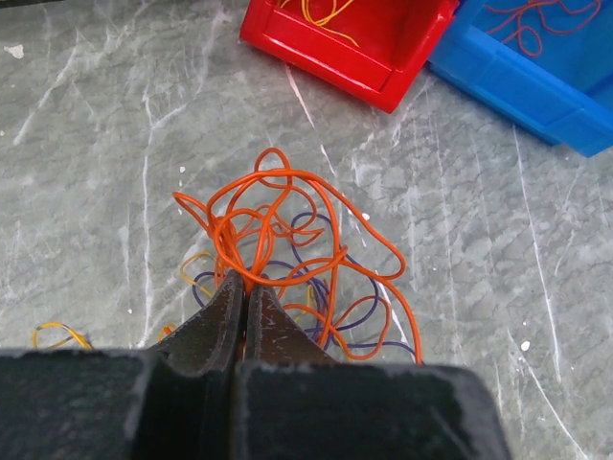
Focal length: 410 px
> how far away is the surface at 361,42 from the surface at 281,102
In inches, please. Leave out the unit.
4
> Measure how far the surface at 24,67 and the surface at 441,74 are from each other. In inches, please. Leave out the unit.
12
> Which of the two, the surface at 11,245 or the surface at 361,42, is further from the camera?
surface at 361,42
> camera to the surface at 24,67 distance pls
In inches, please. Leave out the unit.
10
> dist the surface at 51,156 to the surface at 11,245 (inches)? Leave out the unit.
2
